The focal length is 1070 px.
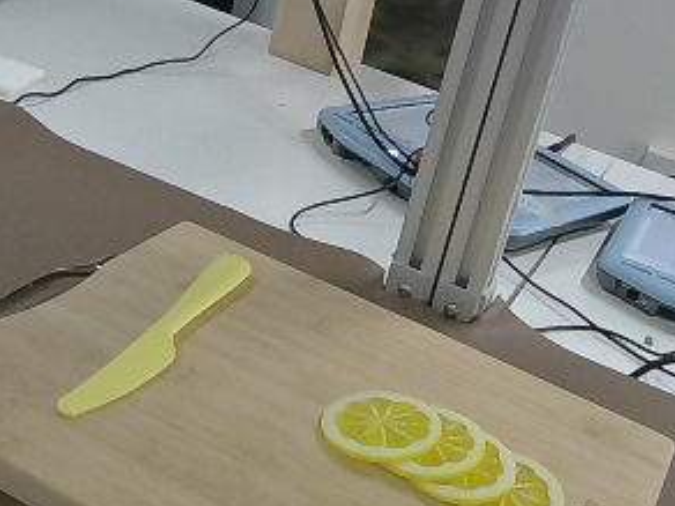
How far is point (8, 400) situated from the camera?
50.7cm

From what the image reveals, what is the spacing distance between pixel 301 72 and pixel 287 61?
0.116 feet

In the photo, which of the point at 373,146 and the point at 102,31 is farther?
the point at 102,31

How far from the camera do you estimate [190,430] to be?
0.515 meters

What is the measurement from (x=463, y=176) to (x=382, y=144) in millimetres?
489

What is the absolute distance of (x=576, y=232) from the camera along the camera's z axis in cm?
109.0

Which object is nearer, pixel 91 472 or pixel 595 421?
pixel 91 472

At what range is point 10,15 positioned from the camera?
4.274 ft

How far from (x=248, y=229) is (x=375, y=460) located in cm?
25.6

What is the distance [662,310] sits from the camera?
96.3 cm

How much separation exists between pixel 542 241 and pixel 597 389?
1.418ft

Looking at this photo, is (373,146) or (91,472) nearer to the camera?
(91,472)

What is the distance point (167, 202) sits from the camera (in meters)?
0.744

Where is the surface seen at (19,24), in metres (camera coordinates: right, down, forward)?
(-0.373, -0.271, 1.287)

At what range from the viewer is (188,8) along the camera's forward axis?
1.484m

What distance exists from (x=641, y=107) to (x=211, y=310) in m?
2.105

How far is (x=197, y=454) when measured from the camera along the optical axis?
501mm

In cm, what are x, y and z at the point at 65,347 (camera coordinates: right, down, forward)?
(-13.4, 4.6, 55.0)

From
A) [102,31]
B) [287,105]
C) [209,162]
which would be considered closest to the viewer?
[209,162]

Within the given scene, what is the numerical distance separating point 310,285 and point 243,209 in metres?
0.349

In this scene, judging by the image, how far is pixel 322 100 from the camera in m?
1.276

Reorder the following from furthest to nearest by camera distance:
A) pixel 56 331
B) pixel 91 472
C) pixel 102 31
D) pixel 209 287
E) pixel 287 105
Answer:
pixel 102 31 → pixel 287 105 → pixel 209 287 → pixel 56 331 → pixel 91 472

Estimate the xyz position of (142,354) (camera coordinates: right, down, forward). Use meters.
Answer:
(-0.097, 0.050, 0.551)
